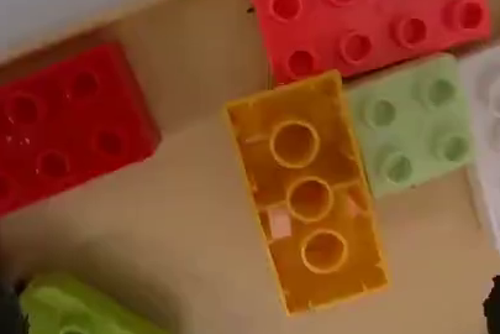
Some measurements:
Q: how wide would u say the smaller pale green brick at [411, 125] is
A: approximately 3.2 cm
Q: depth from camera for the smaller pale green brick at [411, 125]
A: approximately 13.4 cm
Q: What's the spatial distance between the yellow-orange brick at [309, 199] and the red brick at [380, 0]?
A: approximately 5.9 cm
